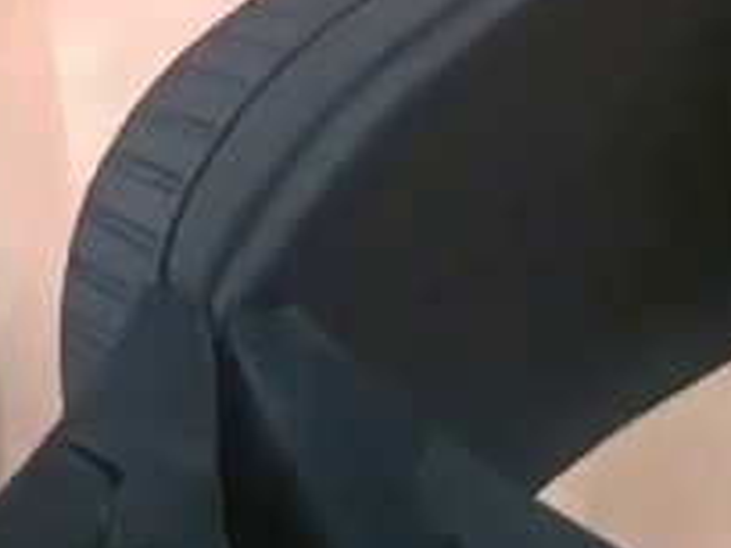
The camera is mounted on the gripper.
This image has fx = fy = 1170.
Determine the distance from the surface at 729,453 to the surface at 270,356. 12.7 inches
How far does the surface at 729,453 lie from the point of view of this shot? 15.1 inches
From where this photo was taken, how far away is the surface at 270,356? 3.4 inches
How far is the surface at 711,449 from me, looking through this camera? 15.2 inches
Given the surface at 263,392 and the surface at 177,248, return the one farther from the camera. the surface at 177,248
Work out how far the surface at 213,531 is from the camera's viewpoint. 2.5 inches
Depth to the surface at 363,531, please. 2.6 inches
